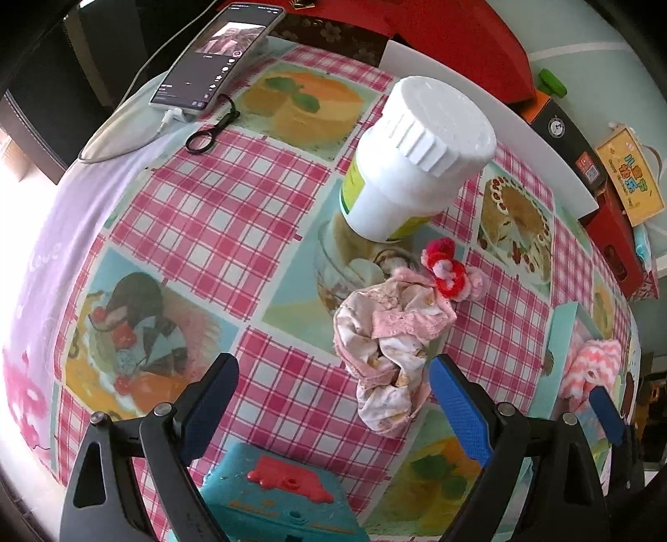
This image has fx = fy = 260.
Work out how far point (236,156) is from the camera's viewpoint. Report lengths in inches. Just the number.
6.5
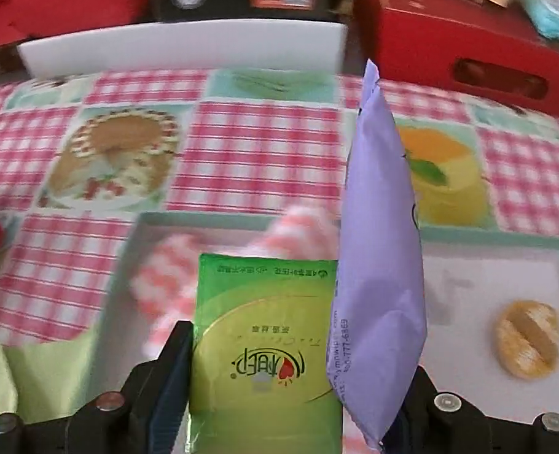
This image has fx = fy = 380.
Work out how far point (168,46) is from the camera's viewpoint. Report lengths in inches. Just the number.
14.5
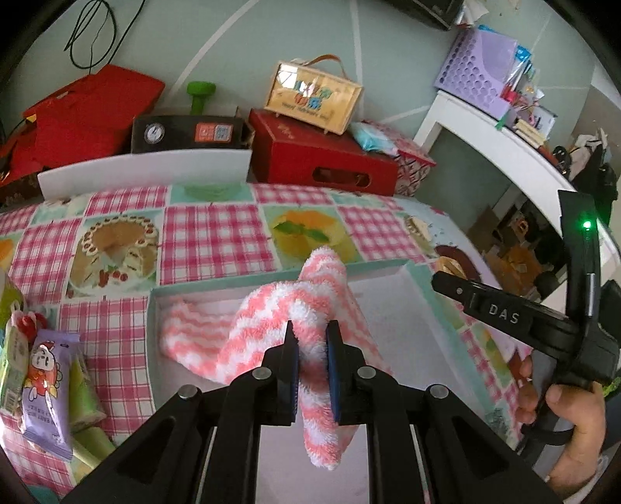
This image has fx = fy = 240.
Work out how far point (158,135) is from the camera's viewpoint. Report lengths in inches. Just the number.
10.2
